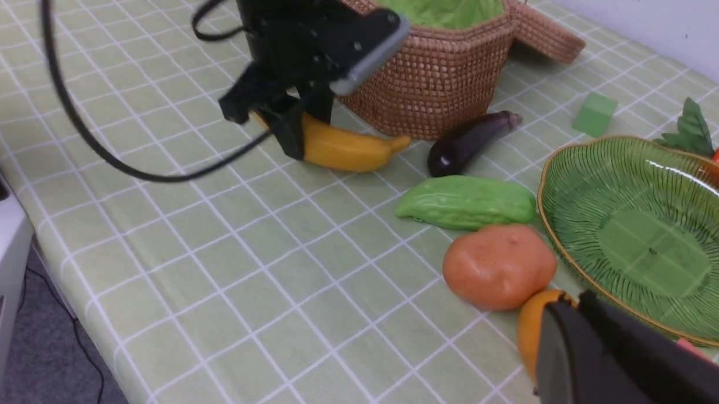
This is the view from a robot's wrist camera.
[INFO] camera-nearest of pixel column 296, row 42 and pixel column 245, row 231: Pixel column 296, row 42.
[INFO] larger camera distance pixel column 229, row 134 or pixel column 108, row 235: Pixel column 229, row 134.
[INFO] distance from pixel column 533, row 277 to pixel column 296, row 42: 25.0 centimetres.
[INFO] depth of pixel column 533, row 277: 39.9 centimetres.
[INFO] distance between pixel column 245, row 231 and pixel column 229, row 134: 13.8 centimetres.
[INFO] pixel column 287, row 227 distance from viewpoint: 47.4 centimetres.
